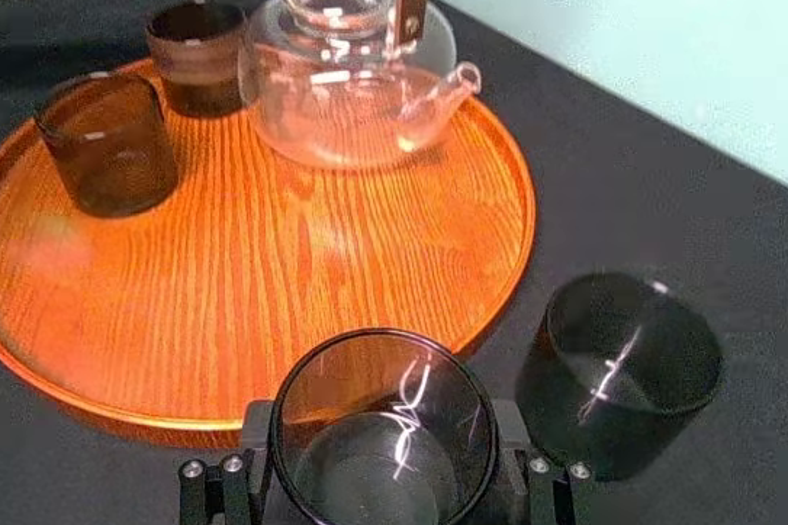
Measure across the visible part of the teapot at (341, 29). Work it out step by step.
Real size ~ 12.6 cm
Opposite edges: (248, 29), (450, 29)
Apparent size = 450 - 248 = 202 px
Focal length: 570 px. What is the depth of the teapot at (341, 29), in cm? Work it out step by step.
Depth = focal length * real size / apparent size = 570 * 12.6 / 202 = 35.6 cm
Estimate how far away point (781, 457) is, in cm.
24.2
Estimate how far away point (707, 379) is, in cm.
21.5
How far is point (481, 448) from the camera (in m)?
0.17
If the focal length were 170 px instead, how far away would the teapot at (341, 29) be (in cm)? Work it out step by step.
Depth = focal length * real size / apparent size = 170 * 12.6 / 202 = 10.6 cm
